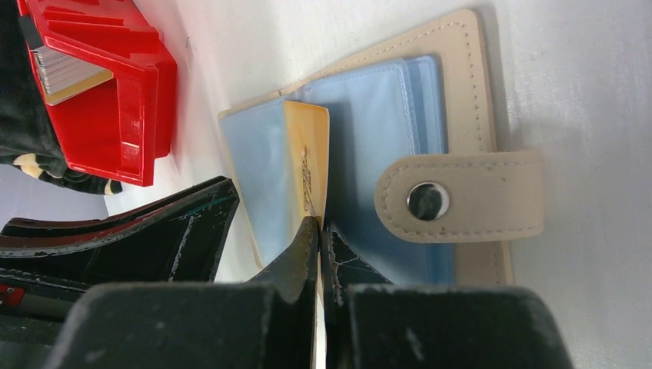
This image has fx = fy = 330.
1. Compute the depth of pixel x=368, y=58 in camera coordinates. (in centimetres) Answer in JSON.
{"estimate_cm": 12.1}
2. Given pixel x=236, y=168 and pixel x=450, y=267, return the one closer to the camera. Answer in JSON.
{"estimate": "pixel x=450, y=267"}
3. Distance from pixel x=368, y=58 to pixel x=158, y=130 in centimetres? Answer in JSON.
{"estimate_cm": 22.0}
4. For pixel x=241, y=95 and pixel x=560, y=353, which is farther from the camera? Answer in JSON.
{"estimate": "pixel x=241, y=95"}
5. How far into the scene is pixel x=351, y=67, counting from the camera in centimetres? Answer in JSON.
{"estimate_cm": 12.7}
